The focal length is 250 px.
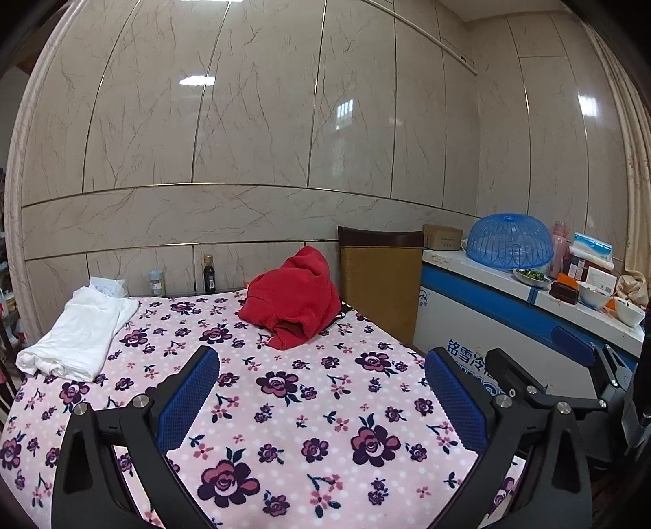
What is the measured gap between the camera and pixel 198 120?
615mm

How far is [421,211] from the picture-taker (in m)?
1.158

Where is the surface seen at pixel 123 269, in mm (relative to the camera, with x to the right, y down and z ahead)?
(-650, -15, 636)

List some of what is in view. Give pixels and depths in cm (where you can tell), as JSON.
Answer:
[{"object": "blue mesh dome cover", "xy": [510, 242]}, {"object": "chair", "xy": [381, 285], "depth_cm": 101.7}, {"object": "red garment", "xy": [295, 299], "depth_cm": 54.7}, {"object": "small jar", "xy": [156, 282], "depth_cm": 66.9}, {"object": "white garment", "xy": [81, 332]}, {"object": "worktop", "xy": [326, 407], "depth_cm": 36.1}]

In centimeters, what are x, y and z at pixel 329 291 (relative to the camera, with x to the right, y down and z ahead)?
(2.3, 4.1, 60.3)

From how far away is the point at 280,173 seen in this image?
31.57 inches

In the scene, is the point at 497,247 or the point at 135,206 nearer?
the point at 135,206

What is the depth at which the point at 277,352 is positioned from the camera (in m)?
0.499

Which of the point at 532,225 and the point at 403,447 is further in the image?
the point at 532,225

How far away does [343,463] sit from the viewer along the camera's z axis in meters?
0.257

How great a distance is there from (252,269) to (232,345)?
1.301 ft

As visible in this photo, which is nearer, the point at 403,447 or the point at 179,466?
the point at 179,466

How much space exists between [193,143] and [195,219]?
0.250 m

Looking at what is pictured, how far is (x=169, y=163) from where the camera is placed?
620 millimetres

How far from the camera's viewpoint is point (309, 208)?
890 millimetres

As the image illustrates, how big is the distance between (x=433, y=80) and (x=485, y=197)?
80.2cm

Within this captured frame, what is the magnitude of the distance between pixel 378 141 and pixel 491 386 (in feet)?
3.716

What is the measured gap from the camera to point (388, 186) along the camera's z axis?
40.24 inches
